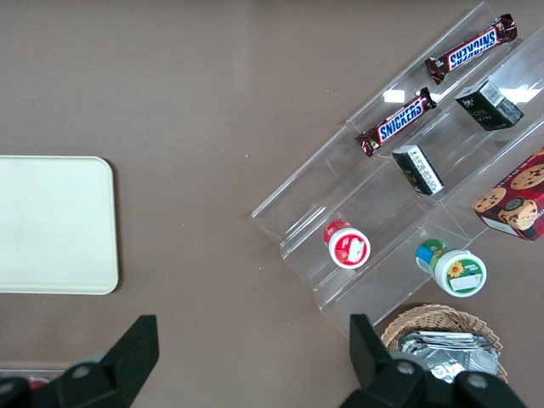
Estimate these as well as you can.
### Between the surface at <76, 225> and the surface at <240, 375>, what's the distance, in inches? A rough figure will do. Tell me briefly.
Roughly 16 in in a straight line.

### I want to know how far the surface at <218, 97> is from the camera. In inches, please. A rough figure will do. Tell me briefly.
The depth is 23 in.

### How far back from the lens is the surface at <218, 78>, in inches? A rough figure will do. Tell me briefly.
I'd estimate 23 in.

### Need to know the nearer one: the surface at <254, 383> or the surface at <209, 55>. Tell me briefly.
The surface at <209, 55> is nearer.

